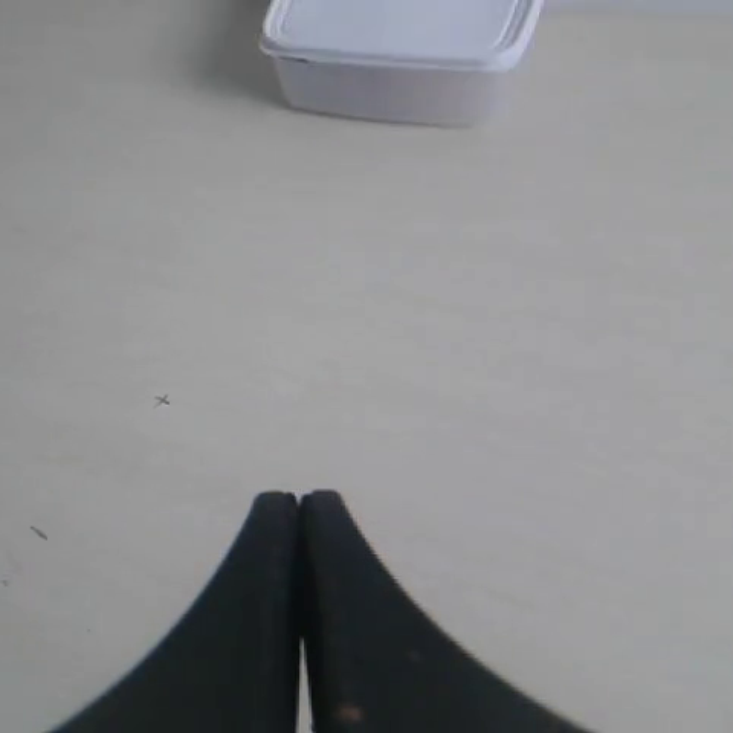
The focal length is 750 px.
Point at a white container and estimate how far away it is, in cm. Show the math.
Pixel: (403, 51)
Edges: (272, 63), (518, 63)
Span in the image = 518 − 272 = 246 px
Actual span ≈ 17.2 cm
Distance from the camera = focal length × actual span ÷ span in the image = 750 × 17.2 ÷ 246 = 52.4 cm
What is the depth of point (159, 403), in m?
0.484
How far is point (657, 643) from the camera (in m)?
0.363
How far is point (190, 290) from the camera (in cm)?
52.5
